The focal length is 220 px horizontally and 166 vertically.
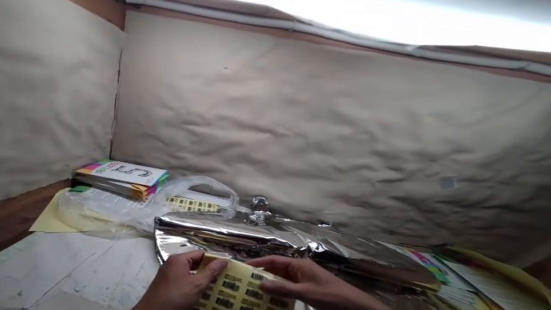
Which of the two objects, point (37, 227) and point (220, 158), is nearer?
point (37, 227)

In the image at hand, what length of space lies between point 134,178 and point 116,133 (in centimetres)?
21.7

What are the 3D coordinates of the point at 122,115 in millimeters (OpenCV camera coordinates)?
(-415, -154, 547)

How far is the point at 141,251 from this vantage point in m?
0.338

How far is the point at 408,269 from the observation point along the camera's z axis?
0.592 m

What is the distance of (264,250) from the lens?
1.550 ft

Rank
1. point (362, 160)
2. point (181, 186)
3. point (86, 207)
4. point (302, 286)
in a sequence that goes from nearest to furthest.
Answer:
point (302, 286)
point (86, 207)
point (181, 186)
point (362, 160)

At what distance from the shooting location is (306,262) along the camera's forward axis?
31.7 centimetres

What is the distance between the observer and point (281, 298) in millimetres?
275

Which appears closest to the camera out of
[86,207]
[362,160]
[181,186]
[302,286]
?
[302,286]

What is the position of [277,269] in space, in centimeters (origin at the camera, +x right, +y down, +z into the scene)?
(0.5, 22.1, 31.9)

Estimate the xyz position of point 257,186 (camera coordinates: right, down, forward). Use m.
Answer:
(-0.053, 0.117, 0.651)

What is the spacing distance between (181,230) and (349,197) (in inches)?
18.50

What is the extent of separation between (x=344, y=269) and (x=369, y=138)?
0.384 metres

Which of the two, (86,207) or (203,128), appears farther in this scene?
(203,128)

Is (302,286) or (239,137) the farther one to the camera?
(239,137)

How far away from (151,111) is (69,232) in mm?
431

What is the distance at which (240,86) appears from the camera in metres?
0.554

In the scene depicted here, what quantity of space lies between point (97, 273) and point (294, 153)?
54.3 cm

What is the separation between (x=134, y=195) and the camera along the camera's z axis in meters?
0.470

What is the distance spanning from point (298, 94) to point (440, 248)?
68.7 centimetres

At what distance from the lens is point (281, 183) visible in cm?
65.2

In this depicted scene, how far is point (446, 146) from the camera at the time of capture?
2.099 ft
